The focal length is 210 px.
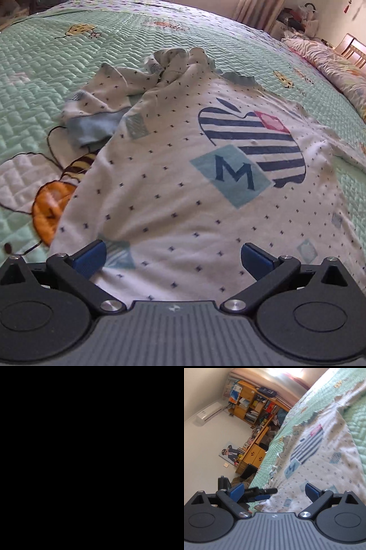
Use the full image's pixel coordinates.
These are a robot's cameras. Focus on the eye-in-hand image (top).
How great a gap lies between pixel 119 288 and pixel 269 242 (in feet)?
0.457

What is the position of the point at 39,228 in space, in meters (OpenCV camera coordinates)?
(-0.108, 0.033, 0.130)

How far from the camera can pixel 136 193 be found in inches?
6.73

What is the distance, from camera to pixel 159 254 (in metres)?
0.147

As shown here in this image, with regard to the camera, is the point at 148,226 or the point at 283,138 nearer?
the point at 148,226

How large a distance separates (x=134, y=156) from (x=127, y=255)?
93 millimetres

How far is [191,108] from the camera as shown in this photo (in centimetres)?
26.3

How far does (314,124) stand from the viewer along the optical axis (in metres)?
0.402

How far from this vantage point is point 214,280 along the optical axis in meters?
0.147

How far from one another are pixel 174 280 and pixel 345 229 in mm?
267

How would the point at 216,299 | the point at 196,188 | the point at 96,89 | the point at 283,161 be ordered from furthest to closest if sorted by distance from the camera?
the point at 283,161 > the point at 96,89 > the point at 196,188 > the point at 216,299

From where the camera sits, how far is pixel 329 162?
0.963 feet

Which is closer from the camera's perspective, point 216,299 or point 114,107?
point 216,299

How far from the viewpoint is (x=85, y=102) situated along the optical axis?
0.675 ft

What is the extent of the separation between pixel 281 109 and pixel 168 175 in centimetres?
30.9

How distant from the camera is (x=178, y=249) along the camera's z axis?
0.153 meters

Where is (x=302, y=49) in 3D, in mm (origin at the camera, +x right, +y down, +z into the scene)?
(949, -1061, 1211)
